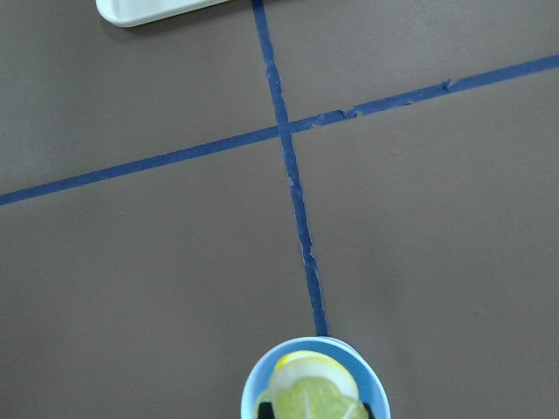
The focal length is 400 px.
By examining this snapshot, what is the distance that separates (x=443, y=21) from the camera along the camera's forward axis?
0.32 m

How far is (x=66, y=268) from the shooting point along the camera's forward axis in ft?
1.14

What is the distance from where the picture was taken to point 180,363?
312 mm

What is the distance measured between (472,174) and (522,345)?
121 millimetres

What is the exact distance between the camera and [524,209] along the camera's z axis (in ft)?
0.93

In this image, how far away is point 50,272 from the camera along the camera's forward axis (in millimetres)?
349

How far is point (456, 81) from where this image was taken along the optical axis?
0.31 metres

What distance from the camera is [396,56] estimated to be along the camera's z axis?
1.055 ft

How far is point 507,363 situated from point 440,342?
0.04 meters

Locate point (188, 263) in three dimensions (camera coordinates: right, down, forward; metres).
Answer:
(-0.074, 0.044, 0.325)

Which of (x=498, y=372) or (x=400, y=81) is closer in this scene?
(x=498, y=372)

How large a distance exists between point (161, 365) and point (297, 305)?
11.8 centimetres

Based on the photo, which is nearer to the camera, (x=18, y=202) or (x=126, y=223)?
(x=126, y=223)

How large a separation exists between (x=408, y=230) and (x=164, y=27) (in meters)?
0.28

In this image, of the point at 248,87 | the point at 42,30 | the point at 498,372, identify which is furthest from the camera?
the point at 42,30

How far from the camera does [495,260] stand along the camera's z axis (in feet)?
0.92

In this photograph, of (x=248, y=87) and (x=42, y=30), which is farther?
(x=42, y=30)

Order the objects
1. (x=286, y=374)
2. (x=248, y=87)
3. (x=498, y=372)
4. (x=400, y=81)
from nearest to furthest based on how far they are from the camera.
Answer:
(x=286, y=374)
(x=498, y=372)
(x=400, y=81)
(x=248, y=87)

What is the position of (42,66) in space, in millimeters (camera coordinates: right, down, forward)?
(-231, -138, 391)

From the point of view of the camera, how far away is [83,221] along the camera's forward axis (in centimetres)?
35.1

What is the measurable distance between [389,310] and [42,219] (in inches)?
12.04

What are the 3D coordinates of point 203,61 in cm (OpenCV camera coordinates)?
(-6.7, -12.9, 35.5)

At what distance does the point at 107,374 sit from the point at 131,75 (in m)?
0.26
